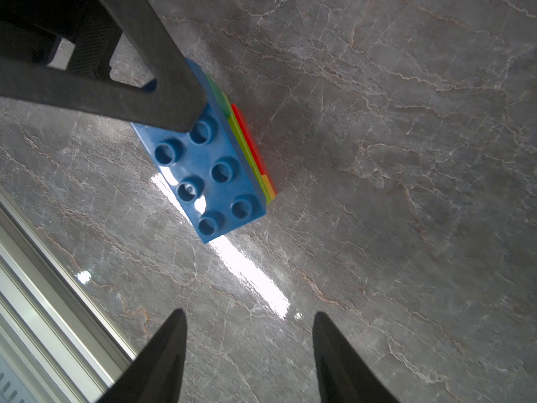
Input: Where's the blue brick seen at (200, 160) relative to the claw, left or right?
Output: Left.
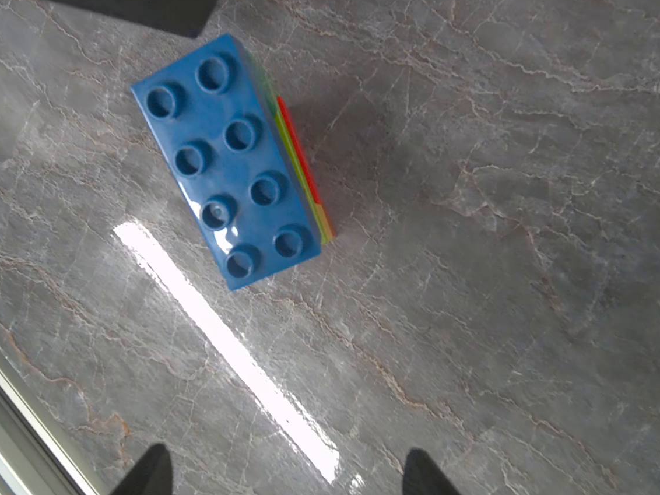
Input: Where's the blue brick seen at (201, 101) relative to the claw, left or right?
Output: Left.
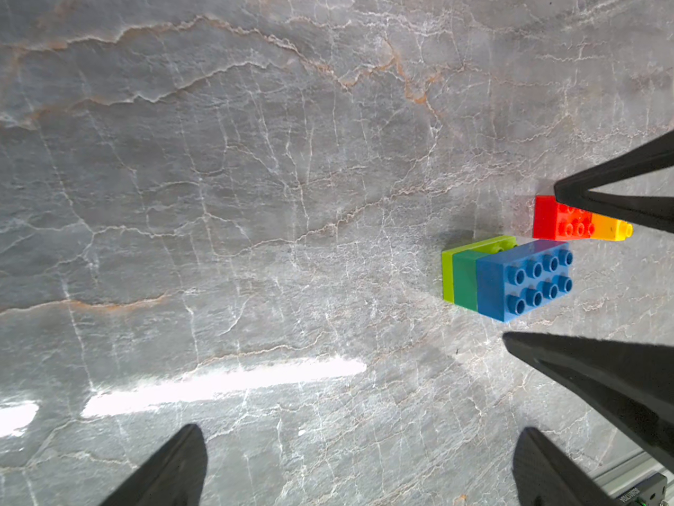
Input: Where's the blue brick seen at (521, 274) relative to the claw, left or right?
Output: Right.
